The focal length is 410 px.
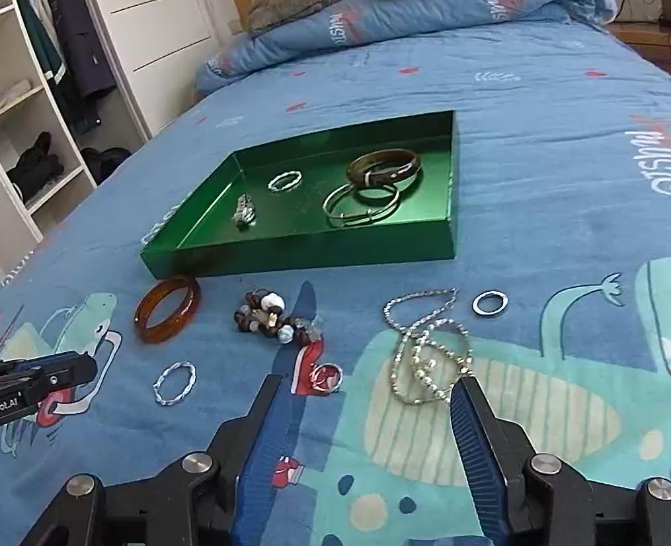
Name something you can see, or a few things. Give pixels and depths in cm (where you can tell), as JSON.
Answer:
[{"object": "amber bangle", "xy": [166, 309]}, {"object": "silver chain", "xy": [428, 349]}, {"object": "twisted silver bracelet", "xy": [175, 382]}, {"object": "beaded bracelet", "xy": [270, 325]}, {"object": "green tray", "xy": [295, 245], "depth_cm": 31.4}, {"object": "wardrobe", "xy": [16, 45]}]

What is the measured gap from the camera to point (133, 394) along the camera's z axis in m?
0.291

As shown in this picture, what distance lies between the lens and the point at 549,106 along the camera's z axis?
0.454 metres

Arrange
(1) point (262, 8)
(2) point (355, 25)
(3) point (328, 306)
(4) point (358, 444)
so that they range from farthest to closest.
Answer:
(1) point (262, 8)
(2) point (355, 25)
(3) point (328, 306)
(4) point (358, 444)

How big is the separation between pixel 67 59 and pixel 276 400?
70.03 inches

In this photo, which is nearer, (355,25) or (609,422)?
(609,422)

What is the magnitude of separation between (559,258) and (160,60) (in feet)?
6.237

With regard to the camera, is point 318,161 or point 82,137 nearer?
point 318,161

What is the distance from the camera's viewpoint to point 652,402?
0.154 metres

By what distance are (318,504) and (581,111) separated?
20.15 inches

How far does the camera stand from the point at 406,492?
175mm

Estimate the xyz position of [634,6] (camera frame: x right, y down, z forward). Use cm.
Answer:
(126.9, -118.4, 112.5)

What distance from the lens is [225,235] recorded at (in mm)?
415

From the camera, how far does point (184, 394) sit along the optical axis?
270 millimetres

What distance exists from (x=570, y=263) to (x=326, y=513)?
8.45 inches

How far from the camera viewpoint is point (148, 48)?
1490mm

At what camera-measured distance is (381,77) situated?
0.778m

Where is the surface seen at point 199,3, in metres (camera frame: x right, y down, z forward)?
(-0.760, -1.431, 1.749)
